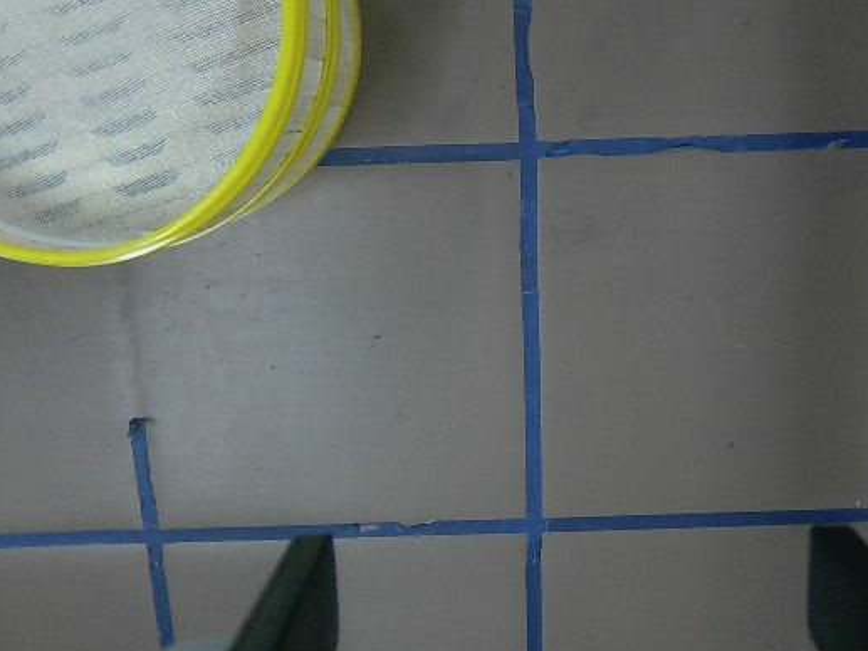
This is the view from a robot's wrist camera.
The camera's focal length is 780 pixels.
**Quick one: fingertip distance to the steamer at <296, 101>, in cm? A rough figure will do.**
About 25 centimetres straight-line.

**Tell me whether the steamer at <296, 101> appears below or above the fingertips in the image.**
In the image, the steamer at <296, 101> is above the fingertips.

